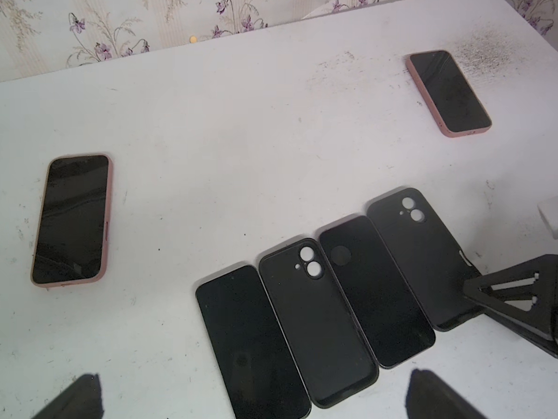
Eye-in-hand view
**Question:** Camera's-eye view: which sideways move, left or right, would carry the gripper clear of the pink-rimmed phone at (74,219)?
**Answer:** right

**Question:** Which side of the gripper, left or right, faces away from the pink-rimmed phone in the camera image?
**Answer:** right

